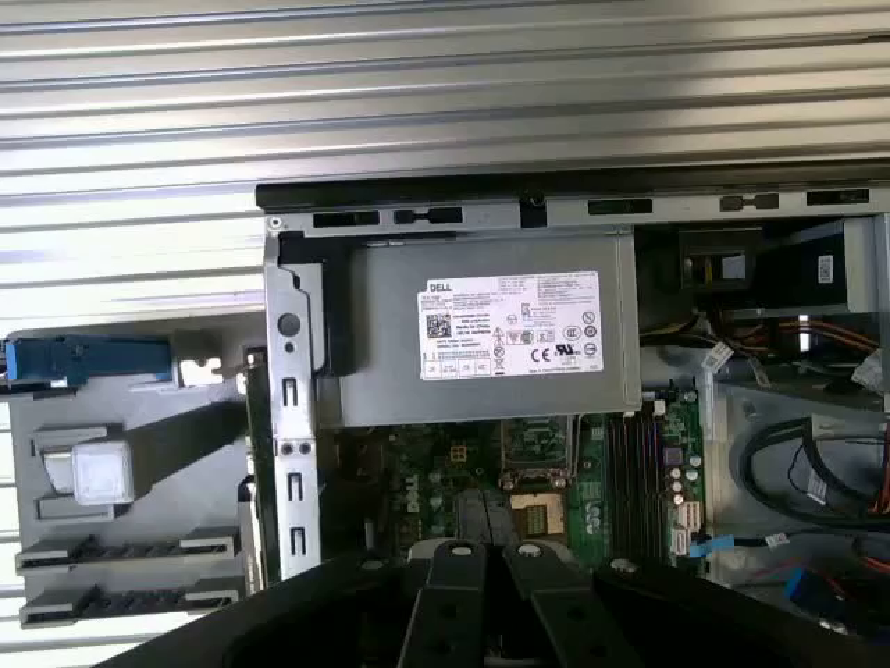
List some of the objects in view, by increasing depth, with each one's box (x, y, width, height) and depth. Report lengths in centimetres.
black cable: [802, 420, 71, 85]; 36.8 cm
grey metal computer panel: [10, 376, 236, 250]; 37.5 cm
black cable: [640, 333, 75, 15]; 37.7 cm
green motherboard: [387, 390, 318, 178]; 38.0 cm
black cable: [738, 419, 152, 113]; 38.6 cm

